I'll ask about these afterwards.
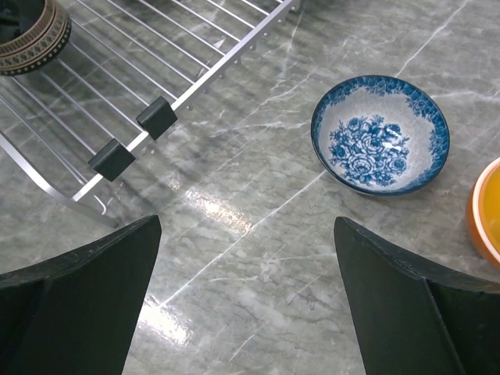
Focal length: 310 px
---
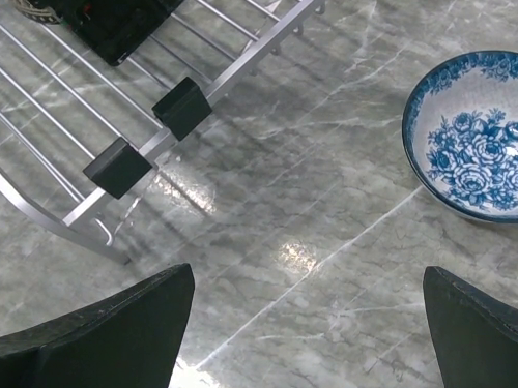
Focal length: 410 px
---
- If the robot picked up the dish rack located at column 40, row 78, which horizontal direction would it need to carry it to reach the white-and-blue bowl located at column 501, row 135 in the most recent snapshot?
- Right.
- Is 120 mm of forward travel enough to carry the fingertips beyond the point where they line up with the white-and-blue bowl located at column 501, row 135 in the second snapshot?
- No.
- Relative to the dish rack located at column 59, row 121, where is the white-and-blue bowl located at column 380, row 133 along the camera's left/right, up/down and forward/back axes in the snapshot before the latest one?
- Right: 352 mm, then down: 19 mm, then back: 32 mm.
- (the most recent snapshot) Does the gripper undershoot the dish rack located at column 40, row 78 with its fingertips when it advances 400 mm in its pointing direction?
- No.
